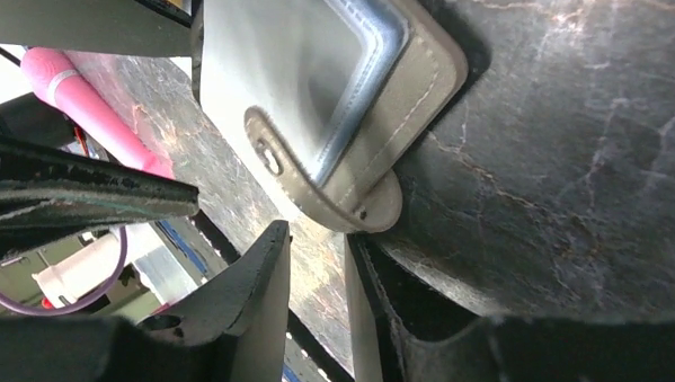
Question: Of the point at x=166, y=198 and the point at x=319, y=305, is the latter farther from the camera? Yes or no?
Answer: yes

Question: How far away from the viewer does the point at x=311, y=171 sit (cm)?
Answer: 13.1

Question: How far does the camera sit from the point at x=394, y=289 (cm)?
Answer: 9.1

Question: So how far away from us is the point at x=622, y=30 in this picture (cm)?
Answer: 6.5

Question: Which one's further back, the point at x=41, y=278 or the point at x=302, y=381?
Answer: point at x=41, y=278

